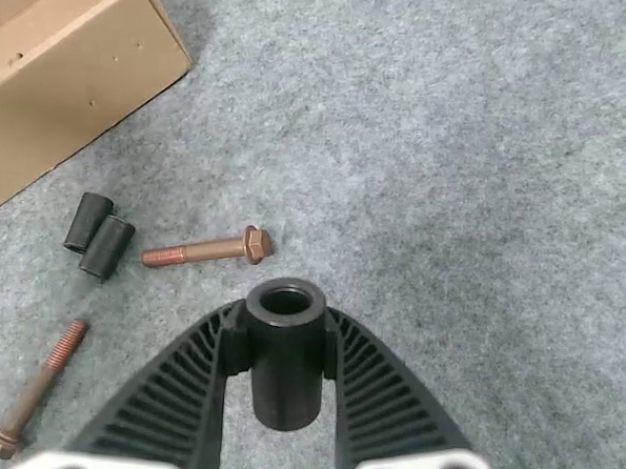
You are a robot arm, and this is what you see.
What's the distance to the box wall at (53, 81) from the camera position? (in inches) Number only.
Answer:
11.0
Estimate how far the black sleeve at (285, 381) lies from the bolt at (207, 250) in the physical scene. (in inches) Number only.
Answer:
5.7
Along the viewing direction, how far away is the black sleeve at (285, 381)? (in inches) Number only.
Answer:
4.8
